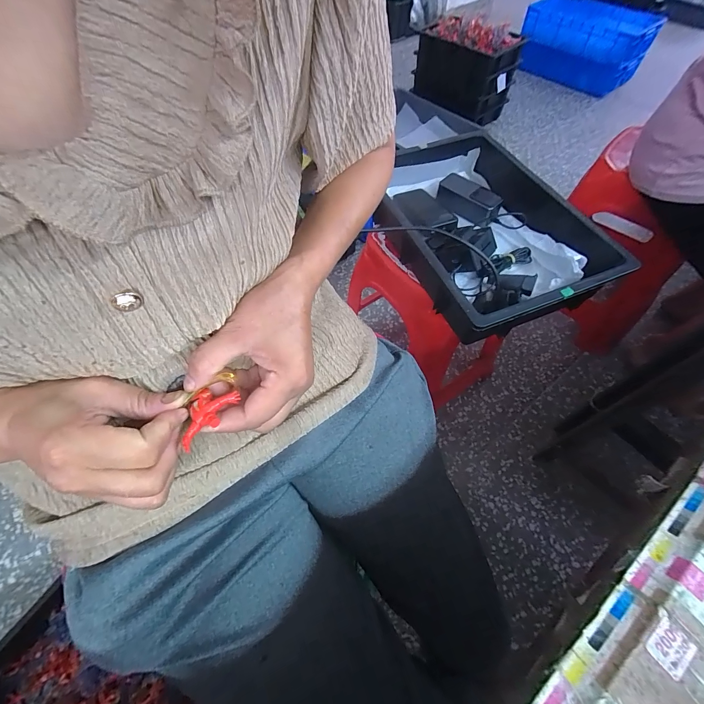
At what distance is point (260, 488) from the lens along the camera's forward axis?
0.300 meters

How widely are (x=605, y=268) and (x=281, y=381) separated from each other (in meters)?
0.563

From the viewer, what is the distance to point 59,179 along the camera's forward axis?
132 millimetres

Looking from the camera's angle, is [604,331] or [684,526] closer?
[684,526]

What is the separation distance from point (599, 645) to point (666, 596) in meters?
0.043

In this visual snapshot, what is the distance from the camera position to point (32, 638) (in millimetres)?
691

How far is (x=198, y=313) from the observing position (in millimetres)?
214

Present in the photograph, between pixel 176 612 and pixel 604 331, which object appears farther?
pixel 604 331

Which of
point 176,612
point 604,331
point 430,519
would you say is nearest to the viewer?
point 176,612

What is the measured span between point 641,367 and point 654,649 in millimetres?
1093

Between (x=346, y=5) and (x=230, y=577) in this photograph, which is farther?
(x=230, y=577)

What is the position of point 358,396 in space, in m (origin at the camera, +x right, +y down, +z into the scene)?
(0.007, 0.046, 0.352)

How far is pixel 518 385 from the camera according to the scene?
1.009 metres

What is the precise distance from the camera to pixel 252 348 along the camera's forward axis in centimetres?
24.2

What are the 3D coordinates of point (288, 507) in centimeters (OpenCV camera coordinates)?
(-6.3, 15.5, 34.0)

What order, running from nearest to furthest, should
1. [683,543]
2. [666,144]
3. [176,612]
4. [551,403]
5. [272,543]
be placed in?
[683,543], [176,612], [272,543], [666,144], [551,403]

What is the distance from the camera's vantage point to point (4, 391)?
22.2 centimetres

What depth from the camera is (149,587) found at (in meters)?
0.267

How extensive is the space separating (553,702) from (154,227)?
11.97 inches

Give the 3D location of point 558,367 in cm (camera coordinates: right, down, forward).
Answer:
(62.5, 4.7, 103.6)

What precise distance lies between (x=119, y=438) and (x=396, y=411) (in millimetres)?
256

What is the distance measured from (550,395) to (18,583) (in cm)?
137.8

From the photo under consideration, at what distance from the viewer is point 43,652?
0.663m
